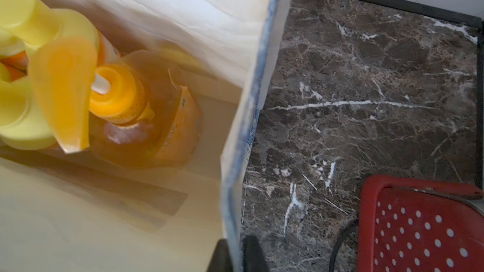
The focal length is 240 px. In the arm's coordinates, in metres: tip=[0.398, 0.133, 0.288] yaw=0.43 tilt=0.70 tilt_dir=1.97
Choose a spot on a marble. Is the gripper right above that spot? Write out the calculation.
Marble: pixel (370, 108)
Going straight down, the gripper lands at: (233, 197)
Gap right in the picture ≈ 0.228 m
Gap up in the picture ≈ 0.134 m
Picture right, in the arm's axes = (cos(yaw), sin(yaw)) = (cos(0.43), sin(0.43)) = (0.909, 0.417)
Picture up, in the arm's axes = (-sin(yaw), cos(yaw)) = (-0.417, 0.909)
Move = gap right * picture right + gap up * picture up = 0.228 * (0.909, 0.417) + 0.134 * (-0.417, 0.909) = (0.151, 0.217) m
Target = tip + move = (0.398, 0.133) + (0.151, 0.217) = (0.549, 0.350) m
Length of the move = sqrt(0.151^2 + 0.217^2) = 0.264 m
Lined up (within 0.02 m)? 0.264 >= 0.02, so no
